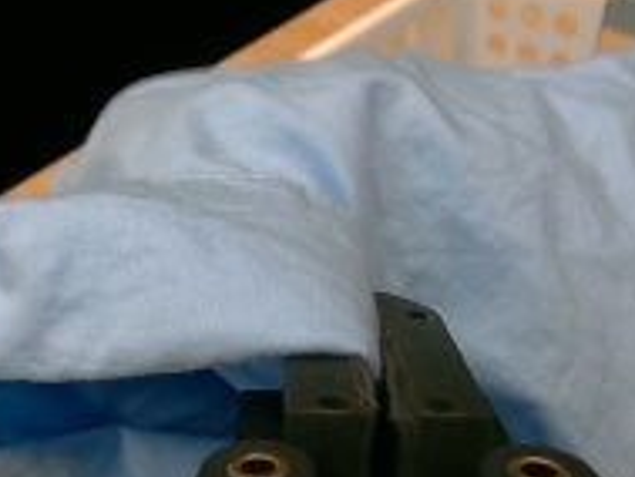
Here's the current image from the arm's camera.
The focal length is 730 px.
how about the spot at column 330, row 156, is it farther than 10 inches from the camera no
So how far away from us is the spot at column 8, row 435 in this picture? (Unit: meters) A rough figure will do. 0.10 meters
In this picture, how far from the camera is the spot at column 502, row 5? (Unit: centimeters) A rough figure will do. 29 centimeters
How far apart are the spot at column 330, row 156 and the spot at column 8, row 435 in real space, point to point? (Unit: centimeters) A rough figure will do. 7 centimeters
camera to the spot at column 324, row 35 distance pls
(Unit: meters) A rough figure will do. 0.45 meters
